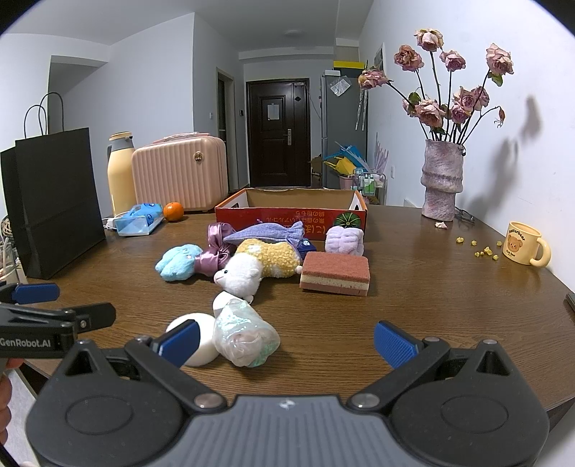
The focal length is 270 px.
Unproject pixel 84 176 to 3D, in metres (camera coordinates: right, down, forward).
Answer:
(-0.536, -0.219, 0.528)

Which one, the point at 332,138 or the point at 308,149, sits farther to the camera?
the point at 308,149

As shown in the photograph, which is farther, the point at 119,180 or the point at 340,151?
the point at 340,151

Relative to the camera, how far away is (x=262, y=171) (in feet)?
16.538

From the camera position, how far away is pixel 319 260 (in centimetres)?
40.6

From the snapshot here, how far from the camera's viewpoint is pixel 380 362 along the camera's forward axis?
263 mm

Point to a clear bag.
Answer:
(244, 334)

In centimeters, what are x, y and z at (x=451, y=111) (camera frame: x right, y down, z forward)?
(41.9, -38.0, 51.6)

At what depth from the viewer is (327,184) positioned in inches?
128.96

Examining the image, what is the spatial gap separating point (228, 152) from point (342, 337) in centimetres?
436.0

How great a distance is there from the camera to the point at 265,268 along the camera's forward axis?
40.4 cm

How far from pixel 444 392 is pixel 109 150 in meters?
1.115

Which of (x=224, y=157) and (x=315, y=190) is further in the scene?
(x=224, y=157)

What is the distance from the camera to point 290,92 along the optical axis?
429.1 centimetres

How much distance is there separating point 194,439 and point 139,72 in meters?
3.755

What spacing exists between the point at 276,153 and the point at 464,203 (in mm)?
4486

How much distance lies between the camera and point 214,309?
0.324 meters

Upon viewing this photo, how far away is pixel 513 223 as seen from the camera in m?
0.474
